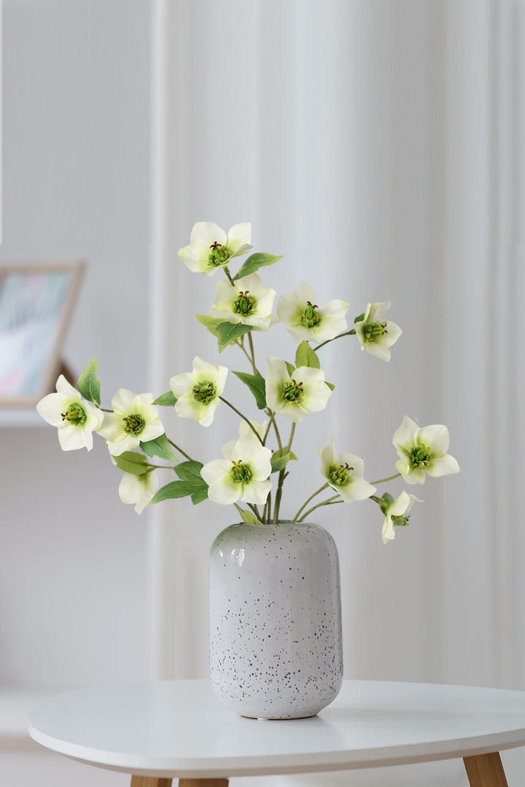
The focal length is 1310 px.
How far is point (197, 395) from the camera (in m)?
1.289
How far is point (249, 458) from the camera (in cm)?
126.7
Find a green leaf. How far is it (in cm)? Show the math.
Pixel: (90, 382)
Edge pixels: (90, 401), (94, 357)
Apparent span = √((94 - 90)² + (401 - 357)²) = 44 px
True span ≈ 4.4 cm
Distance = focal length · true span / apparent span = 1310 · 4.4 / 44 = 131.0 cm
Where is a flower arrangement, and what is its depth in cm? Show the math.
Pixel: (271, 395)
Edge pixels: (43, 398), (447, 429)
Apparent span = √((447 - 43)² + (429 - 398)²) = 405 px
True span ≈ 40.5 cm
Distance = focal length · true span / apparent span = 1310 · 40.5 / 405 = 131.0 cm
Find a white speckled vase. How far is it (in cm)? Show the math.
Pixel: (274, 619)
Edge pixels: (271, 525), (279, 717)
Apparent span = √((279 - 271)² + (717 - 525)²) = 192 px
True span ≈ 19.1 cm
Distance = focal length · true span / apparent span = 1310 · 19.1 / 192 = 130.3 cm
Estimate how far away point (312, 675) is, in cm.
129.2
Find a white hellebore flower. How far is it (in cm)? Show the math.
Pixel: (70, 416)
Edge pixels: (57, 380), (91, 448)
Apparent span = √((91 - 57)² + (448 - 380)²) = 76 px
True span ≈ 7.6 cm
Distance = focal length · true span / apparent span = 1310 · 7.6 / 76 = 131.0 cm
